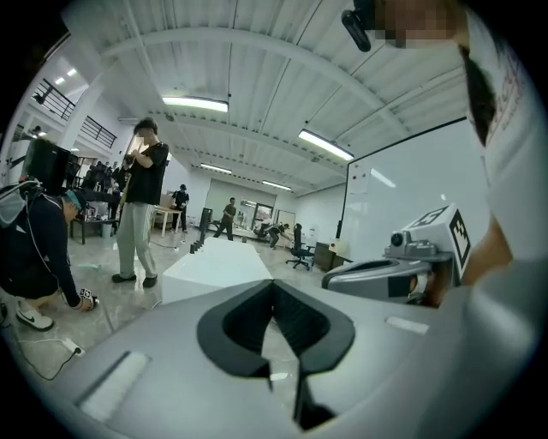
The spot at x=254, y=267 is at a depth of 113 centimeters.
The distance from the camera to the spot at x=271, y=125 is 211 centimeters.
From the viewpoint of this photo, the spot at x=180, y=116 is 195 centimeters away.
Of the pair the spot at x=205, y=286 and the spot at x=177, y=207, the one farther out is the spot at x=177, y=207.
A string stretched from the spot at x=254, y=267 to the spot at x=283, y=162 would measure 318 centimeters.
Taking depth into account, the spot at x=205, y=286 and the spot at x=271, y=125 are 262 centimeters apart.
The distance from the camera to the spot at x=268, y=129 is 225 centimeters.
